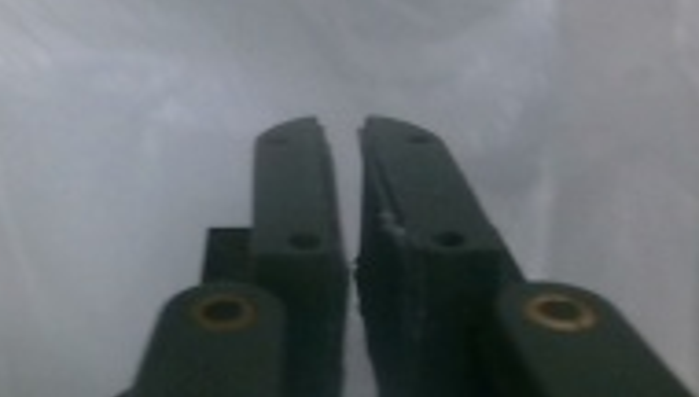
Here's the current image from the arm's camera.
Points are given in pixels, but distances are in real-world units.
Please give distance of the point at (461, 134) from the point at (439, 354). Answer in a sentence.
The distance is about 72 mm.

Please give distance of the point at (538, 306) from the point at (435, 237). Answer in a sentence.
The distance is about 12 mm.

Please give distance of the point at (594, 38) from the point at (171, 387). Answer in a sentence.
The distance is about 115 mm.

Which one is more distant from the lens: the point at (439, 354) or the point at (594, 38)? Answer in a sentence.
The farther one is the point at (594, 38).

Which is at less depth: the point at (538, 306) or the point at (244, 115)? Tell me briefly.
The point at (538, 306), by the look of it.

